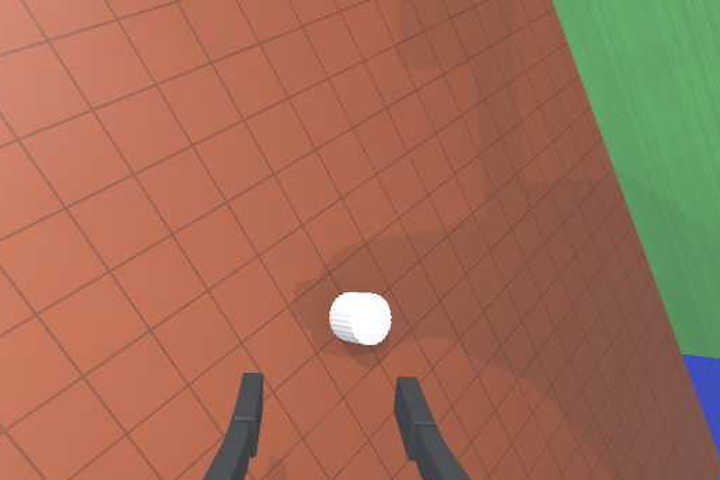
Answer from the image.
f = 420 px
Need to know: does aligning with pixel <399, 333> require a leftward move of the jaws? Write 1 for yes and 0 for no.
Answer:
0
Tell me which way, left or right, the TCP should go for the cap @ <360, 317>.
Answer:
Hmm, right.
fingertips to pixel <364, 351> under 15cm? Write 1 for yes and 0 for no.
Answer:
1
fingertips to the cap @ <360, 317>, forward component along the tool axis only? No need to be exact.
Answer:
It's 7cm.
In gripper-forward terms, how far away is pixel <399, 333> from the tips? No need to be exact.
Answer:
Approx. 10cm.
